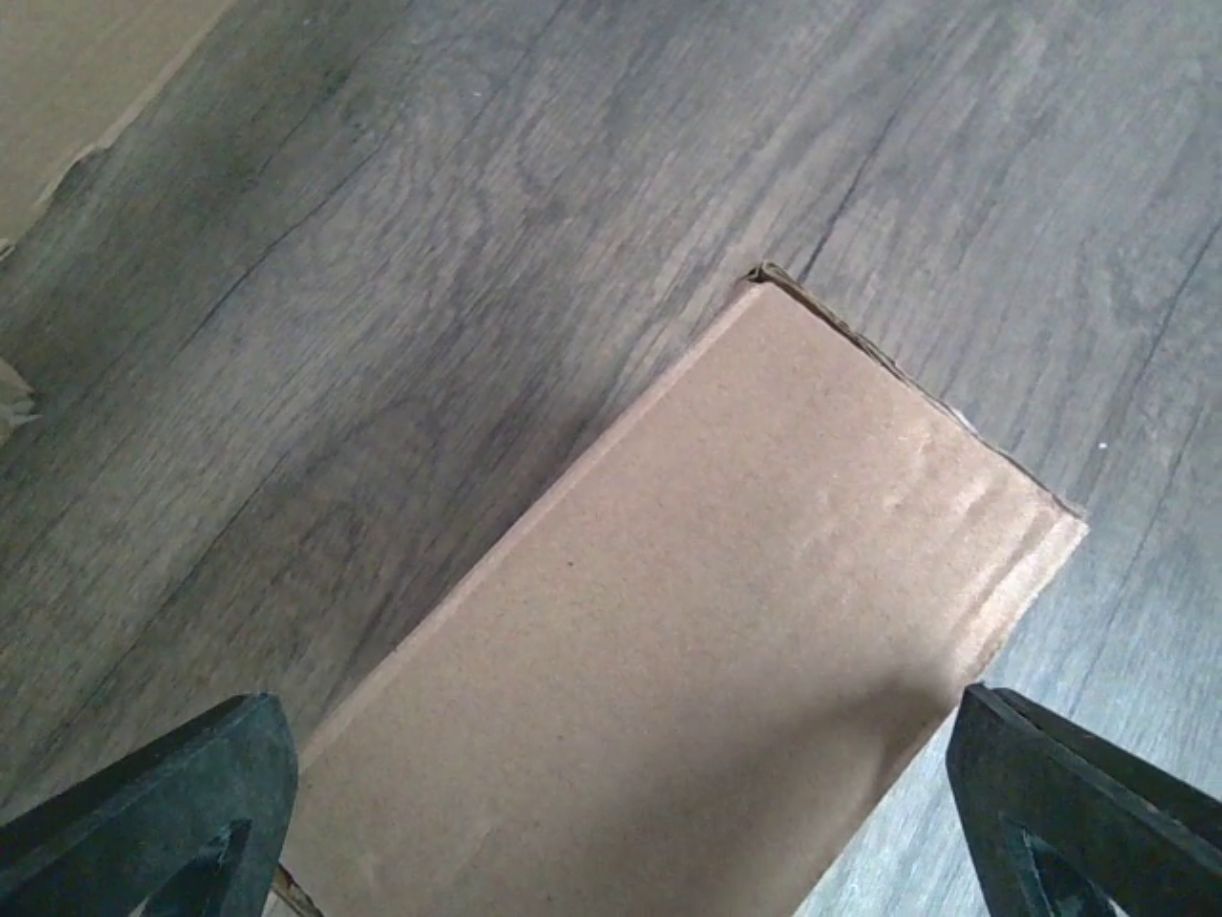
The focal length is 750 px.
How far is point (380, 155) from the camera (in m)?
0.228
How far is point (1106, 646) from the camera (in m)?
0.207
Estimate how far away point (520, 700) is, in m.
0.099
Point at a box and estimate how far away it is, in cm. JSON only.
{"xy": [669, 696], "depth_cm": 9.9}
